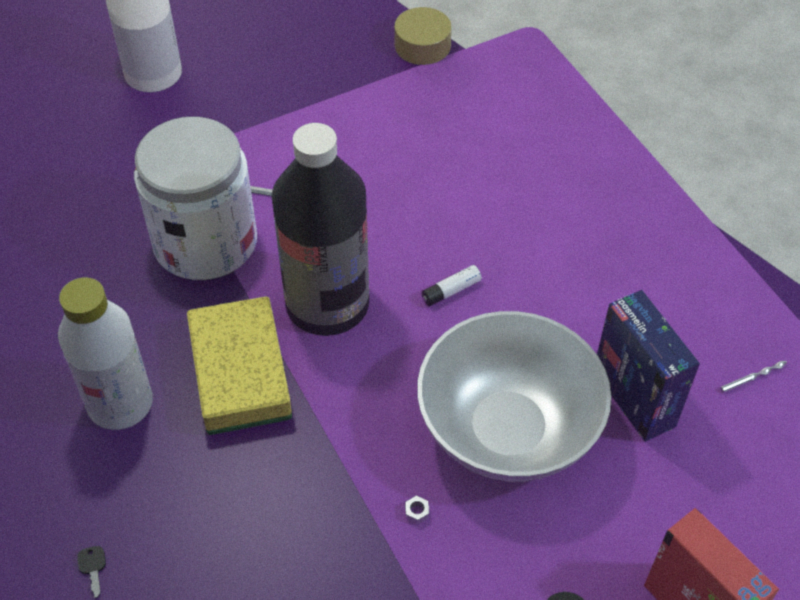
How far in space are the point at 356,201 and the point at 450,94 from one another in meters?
0.299

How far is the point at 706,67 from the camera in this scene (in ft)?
6.985

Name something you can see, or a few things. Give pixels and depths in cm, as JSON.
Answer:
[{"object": "battery", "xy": [451, 285], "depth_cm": 97.1}, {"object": "box", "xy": [645, 365], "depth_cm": 85.0}]

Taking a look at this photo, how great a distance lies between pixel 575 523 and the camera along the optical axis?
861 millimetres

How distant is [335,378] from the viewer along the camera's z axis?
934mm

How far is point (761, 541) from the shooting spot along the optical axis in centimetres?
85.4

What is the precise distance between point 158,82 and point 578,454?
544mm

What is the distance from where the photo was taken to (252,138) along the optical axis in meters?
1.086

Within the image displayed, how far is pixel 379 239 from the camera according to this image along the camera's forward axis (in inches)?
40.01

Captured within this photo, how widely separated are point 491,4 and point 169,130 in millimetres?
1400

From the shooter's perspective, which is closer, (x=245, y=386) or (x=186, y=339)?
(x=245, y=386)

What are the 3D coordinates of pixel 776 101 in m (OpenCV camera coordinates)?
(0.655, -0.345, 2.079)

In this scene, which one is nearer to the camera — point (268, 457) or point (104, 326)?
point (104, 326)

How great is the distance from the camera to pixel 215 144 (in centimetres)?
93.0

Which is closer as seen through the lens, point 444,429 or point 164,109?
point 444,429

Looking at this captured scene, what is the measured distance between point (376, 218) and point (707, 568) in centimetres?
42.7

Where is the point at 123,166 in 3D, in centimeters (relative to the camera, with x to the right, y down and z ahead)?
(-24.6, -11.9, 106.6)

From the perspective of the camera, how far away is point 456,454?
836 mm
